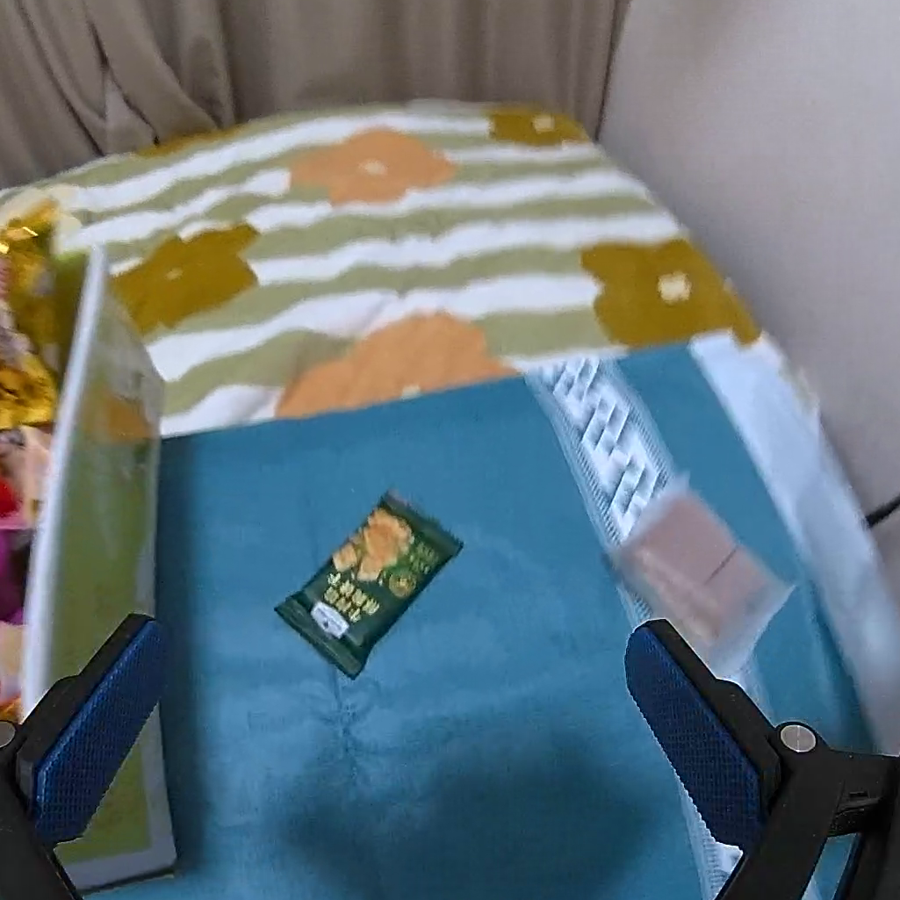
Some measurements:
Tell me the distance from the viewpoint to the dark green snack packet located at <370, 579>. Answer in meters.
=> 0.266
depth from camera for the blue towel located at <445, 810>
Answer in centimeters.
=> 21.4
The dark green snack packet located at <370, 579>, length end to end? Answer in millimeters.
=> 91
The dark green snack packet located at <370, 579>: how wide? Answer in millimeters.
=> 47
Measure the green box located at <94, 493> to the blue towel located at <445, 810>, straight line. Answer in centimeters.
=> 20.9
